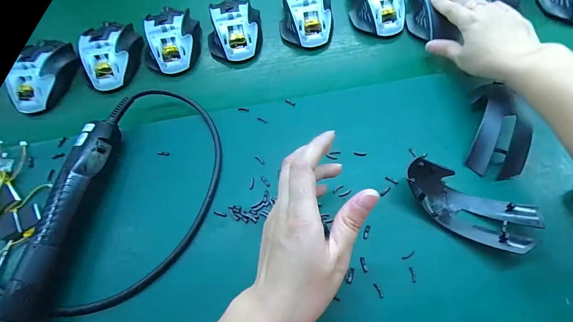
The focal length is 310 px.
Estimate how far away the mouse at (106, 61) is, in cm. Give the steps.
Opposite edges: (110, 21), (110, 92)
Actual size ≈ 9.6 cm
Apparent size = 92 - 21 = 71 px
Distance = focal length × actual size / apparent size = 310 × 9.6 / 71 = 41.9 cm
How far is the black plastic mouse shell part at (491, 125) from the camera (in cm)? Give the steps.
Opposite edges: (506, 85), (496, 180)
Actual size ≈ 10.1 cm
Apparent size = √((506 - 496)² + (180 - 85)²) = 96 px
Distance = focal length × actual size / apparent size = 310 × 10.1 / 96 = 32.6 cm
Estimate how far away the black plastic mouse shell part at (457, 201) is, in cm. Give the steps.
Opposite edges: (407, 168), (544, 228)
Actual size ≈ 14.2 cm
Apparent size = √((544 - 407)² + (228 - 168)²) = 150 px
Distance = focal length × actual size / apparent size = 310 × 14.2 / 150 = 29.3 cm
